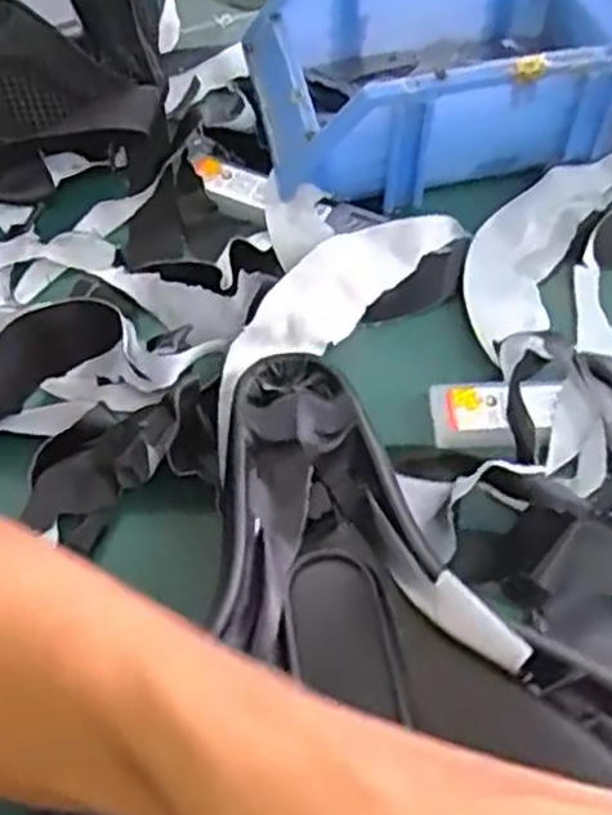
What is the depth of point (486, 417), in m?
0.34
